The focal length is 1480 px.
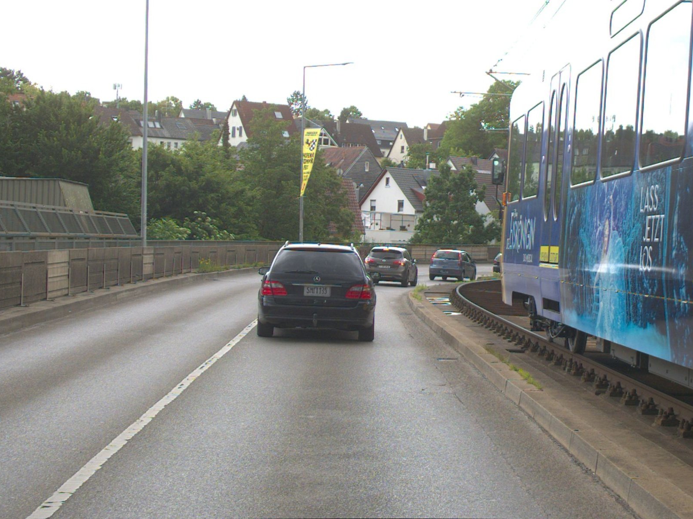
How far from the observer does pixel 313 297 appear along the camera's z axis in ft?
69.1

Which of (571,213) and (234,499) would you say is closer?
(234,499)

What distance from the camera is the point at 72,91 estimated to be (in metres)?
74.9

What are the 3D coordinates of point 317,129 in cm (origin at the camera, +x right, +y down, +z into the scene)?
(-154, -680, 7782)

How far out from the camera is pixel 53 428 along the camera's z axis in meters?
11.7

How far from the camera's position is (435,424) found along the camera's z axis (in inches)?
494

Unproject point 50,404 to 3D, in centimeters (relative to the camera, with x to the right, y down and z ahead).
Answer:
(-263, 128, 1319)

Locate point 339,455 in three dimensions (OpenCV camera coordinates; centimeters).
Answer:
(-5, 139, 1059)

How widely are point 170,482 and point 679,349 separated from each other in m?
3.44

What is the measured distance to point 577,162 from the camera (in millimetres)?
15020

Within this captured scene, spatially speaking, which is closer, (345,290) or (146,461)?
(146,461)

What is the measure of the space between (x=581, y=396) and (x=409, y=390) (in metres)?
2.46

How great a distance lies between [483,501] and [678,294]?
222 centimetres

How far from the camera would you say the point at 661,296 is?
1057cm

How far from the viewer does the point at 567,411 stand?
1215cm

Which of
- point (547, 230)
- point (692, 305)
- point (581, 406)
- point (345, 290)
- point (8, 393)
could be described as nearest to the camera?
point (692, 305)

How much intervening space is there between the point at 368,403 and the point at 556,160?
13.7 feet

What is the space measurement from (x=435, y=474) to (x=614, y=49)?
484 cm

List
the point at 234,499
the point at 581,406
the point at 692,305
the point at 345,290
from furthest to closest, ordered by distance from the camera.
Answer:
the point at 345,290
the point at 581,406
the point at 692,305
the point at 234,499

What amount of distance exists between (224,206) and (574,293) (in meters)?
63.9

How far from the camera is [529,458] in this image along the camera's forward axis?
10588 millimetres

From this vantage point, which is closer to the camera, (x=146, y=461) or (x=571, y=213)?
(x=146, y=461)

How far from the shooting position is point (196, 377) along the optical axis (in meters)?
16.0
